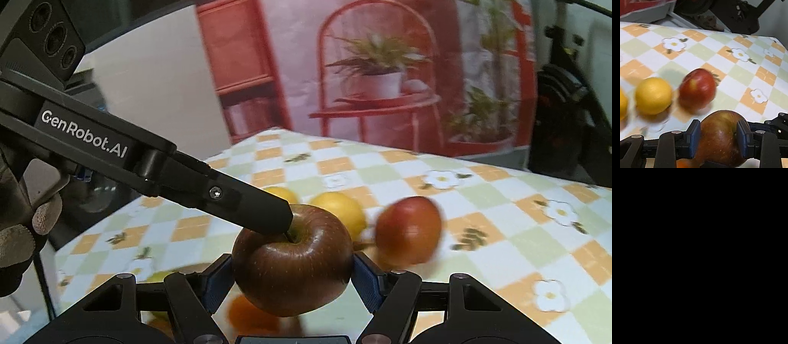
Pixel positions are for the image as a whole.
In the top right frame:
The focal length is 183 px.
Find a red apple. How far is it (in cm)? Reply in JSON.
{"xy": [697, 90], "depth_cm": 28.1}
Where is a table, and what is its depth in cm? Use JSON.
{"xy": [745, 73], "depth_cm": 43.7}
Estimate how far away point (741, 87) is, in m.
0.40
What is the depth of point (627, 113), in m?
0.26
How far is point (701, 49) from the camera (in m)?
0.44
